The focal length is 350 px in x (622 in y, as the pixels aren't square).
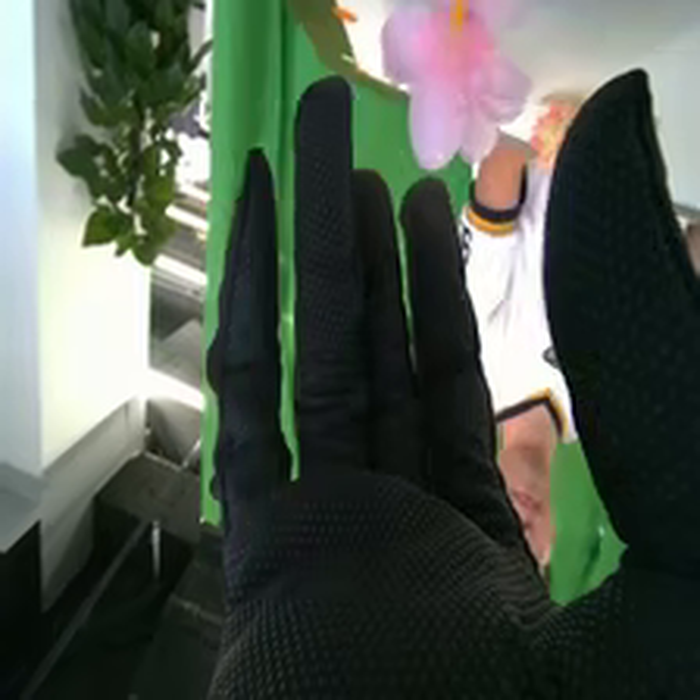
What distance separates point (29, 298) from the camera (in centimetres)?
232.0

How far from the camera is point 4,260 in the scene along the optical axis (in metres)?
2.285

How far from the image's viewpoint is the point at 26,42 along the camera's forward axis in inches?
83.23

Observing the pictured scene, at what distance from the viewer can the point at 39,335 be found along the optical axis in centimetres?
234.3

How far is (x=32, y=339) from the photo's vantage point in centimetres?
235.7
